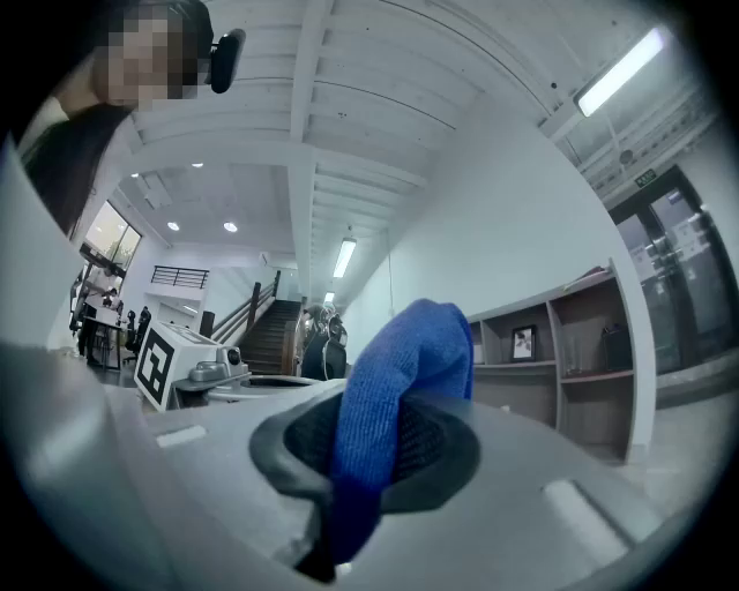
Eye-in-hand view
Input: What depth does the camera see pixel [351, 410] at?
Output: 7.8 cm or so.
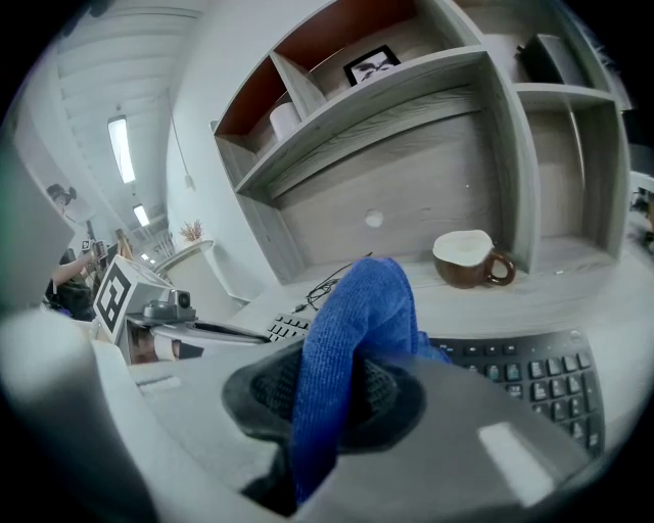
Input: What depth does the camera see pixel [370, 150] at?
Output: 30.9 cm or so.
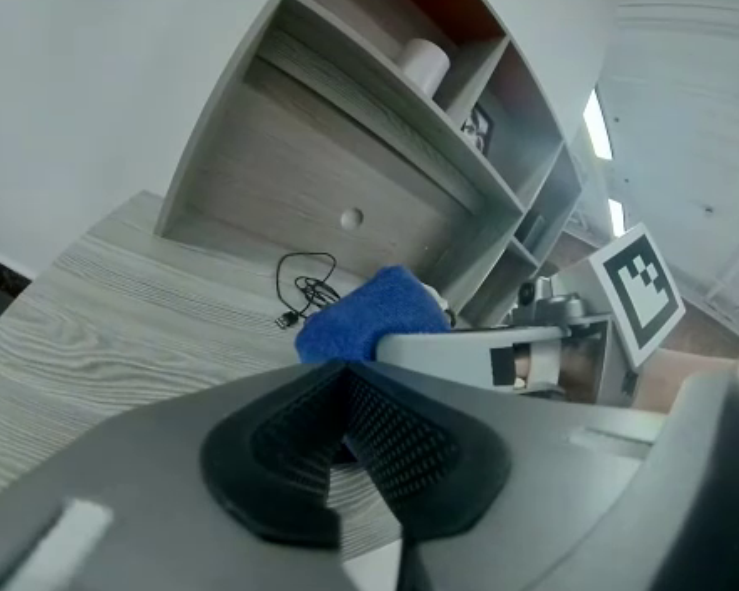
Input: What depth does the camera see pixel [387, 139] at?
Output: 41.9 cm or so.
